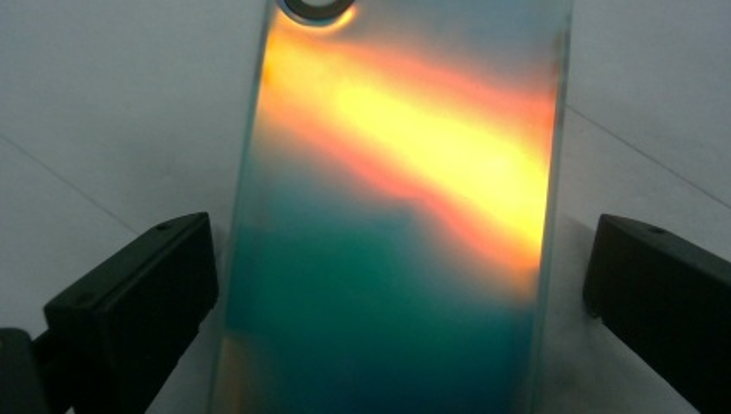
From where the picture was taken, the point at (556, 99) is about 9.9 cm away.
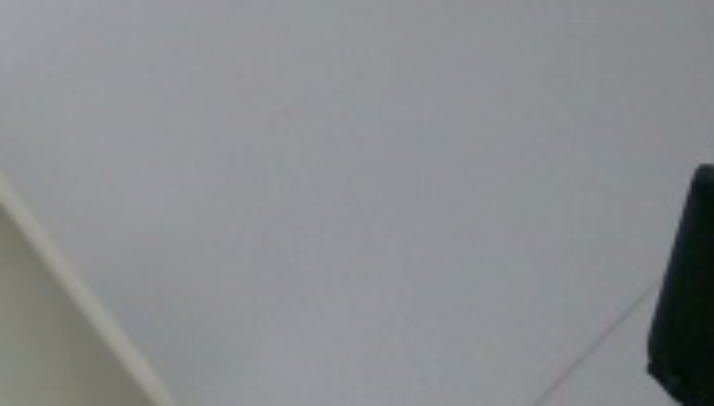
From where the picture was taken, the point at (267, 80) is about 28.7 cm away.
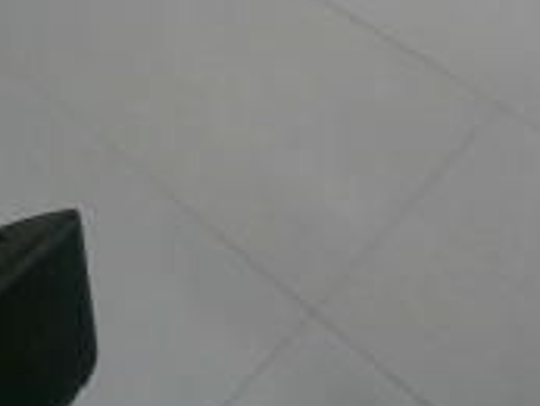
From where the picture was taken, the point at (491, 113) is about 21.6 cm away.
